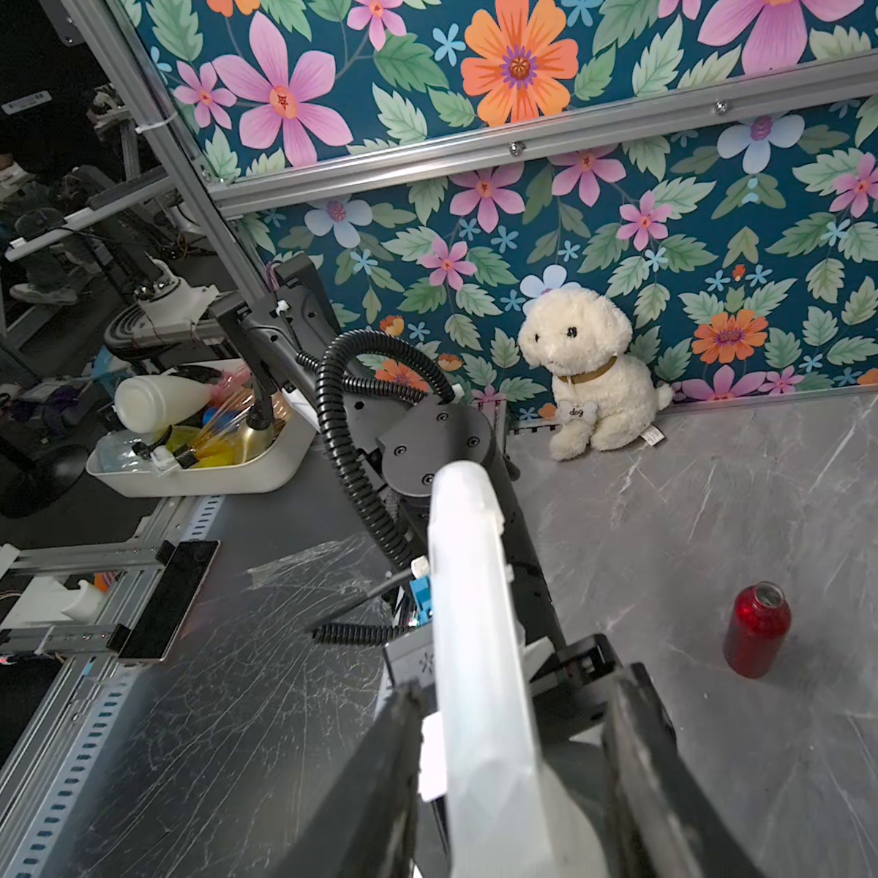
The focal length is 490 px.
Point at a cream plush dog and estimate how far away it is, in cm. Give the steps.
Position in the image: (573, 336)
Endpoints: (570, 285), (619, 447)
Apparent size = sqrt((619 - 570)**2 + (447 - 285)**2) = 169 px
Physical size ~ 22.3 cm
Depth = focal length * physical size / apparent size = 490 * 22.3 / 169 = 64.7 cm
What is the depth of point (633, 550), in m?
0.620
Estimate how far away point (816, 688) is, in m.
0.489
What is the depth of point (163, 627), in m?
0.672
